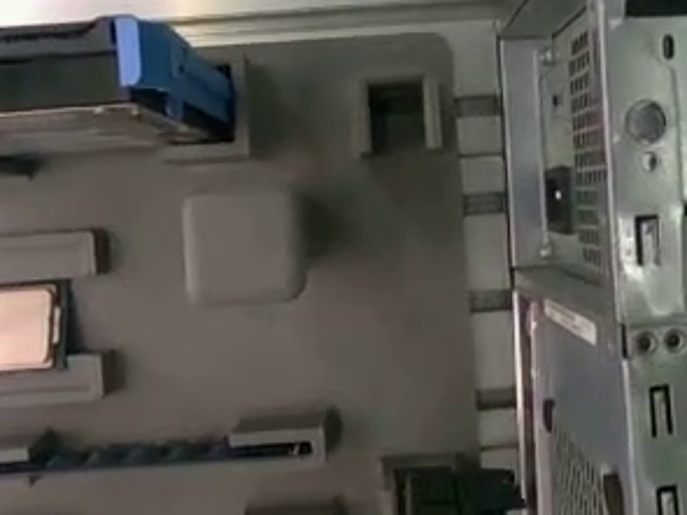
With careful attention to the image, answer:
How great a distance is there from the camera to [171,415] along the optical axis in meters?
0.377

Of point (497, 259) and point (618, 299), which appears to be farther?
point (497, 259)

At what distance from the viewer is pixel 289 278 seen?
0.767 feet

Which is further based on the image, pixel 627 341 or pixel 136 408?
pixel 136 408

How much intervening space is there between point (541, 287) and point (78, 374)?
0.182 m

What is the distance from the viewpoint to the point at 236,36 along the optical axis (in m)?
0.375

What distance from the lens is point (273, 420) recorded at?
1.206ft

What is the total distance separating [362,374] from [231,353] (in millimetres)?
52

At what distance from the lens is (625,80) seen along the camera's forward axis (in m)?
0.202

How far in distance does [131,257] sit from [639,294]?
0.225m

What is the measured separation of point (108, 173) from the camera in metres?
0.371

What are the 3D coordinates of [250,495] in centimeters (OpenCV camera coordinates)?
(-3.6, 9.2, 37.8)

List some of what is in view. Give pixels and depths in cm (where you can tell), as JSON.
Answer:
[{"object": "disk", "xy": [8, 80], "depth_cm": 22.3}, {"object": "holder", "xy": [194, 145]}, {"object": "small square processor chip", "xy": [15, 332], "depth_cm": 36.8}]

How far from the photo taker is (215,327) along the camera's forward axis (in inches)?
14.75

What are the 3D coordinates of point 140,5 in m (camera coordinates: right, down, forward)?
(-0.083, -0.103, 0.375)

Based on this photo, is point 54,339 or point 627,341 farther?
point 54,339

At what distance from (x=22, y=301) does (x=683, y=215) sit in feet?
0.854

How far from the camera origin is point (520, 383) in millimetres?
365
